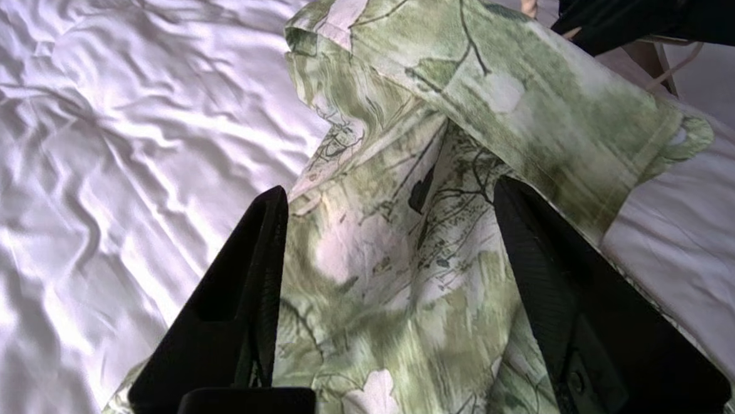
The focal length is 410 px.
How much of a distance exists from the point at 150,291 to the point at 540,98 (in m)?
0.305

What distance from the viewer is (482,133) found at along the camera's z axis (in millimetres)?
172

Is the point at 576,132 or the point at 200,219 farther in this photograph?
the point at 200,219

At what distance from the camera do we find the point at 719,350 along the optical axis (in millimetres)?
347

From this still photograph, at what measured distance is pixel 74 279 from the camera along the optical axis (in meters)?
0.308

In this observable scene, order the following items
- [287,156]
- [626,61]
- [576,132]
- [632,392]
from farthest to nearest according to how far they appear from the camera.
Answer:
[626,61] → [287,156] → [576,132] → [632,392]

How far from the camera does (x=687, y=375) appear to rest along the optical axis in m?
0.071

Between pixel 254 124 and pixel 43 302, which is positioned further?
pixel 254 124

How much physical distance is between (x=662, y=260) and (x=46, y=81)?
607 millimetres

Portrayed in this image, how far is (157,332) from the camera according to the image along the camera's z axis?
30.4 cm

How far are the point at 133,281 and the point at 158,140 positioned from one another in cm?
13.1

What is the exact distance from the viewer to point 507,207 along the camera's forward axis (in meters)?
0.120

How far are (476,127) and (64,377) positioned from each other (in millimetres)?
323

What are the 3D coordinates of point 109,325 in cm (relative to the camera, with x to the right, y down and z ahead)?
(-19.7, 9.0, 30.1)

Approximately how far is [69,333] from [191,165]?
0.161 m

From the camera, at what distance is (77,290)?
0.305 meters

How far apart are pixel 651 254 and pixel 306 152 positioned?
334mm

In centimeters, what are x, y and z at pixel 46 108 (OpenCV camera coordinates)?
(-30.1, -9.2, 36.8)

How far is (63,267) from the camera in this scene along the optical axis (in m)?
0.311

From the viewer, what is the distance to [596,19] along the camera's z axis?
0.188m

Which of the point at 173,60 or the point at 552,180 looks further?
the point at 173,60

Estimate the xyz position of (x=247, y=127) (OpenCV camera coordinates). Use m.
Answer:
(-0.115, -0.076, 0.385)

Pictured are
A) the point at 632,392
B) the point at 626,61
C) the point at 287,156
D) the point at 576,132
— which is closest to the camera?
the point at 632,392
